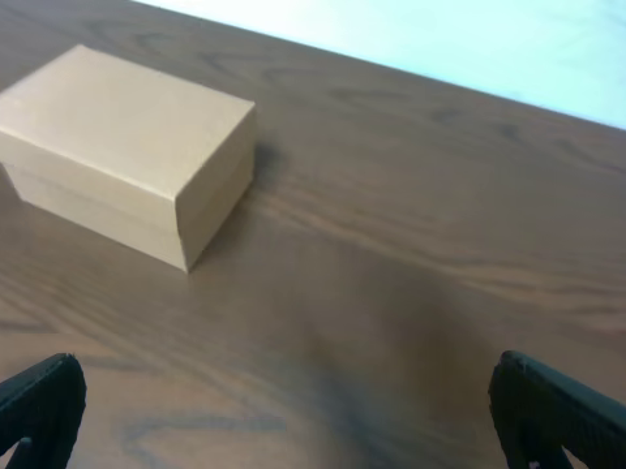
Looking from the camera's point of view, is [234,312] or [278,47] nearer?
[234,312]

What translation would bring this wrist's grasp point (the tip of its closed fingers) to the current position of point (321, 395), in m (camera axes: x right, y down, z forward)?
(0.013, 0.089, 0.230)

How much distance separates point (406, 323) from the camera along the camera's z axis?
1.223 feet

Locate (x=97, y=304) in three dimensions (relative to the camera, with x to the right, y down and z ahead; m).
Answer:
(-0.182, 0.059, 0.342)

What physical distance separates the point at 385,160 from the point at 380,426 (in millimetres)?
297

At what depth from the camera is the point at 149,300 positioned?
1.155ft

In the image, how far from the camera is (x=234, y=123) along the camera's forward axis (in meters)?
0.352

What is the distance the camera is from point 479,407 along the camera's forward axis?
336 millimetres

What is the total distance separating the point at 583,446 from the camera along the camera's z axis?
0.070 metres

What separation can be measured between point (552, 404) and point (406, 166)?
44.3 centimetres

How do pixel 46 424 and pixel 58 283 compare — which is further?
pixel 58 283

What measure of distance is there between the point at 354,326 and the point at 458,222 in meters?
0.175

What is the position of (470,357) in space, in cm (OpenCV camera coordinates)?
(13.0, 10.2, 36.1)

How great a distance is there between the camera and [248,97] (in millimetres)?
548

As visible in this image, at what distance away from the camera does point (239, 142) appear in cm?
37.0

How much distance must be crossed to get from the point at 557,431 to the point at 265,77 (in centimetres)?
57.5

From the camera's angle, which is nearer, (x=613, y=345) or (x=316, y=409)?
(x=316, y=409)

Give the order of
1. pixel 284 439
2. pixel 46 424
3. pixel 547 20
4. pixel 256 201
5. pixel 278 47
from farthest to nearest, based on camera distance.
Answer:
pixel 278 47 → pixel 547 20 → pixel 256 201 → pixel 284 439 → pixel 46 424

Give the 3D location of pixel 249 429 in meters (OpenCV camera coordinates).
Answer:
(-0.046, 0.140, 0.302)

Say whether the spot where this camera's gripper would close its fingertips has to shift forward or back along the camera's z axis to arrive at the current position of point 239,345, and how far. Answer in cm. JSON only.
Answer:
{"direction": "forward", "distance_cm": 24.5}

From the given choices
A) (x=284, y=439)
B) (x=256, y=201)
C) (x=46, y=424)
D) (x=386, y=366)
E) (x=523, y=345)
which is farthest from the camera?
(x=256, y=201)

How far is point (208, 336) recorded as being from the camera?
0.340m

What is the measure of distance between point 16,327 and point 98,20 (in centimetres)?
51.7

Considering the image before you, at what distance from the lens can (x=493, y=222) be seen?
0.463 m

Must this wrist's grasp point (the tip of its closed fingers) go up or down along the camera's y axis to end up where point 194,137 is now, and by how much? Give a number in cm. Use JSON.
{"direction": "up", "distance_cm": 11.2}

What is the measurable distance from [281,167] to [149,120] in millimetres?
167

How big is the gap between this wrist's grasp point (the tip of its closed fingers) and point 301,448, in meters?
0.236
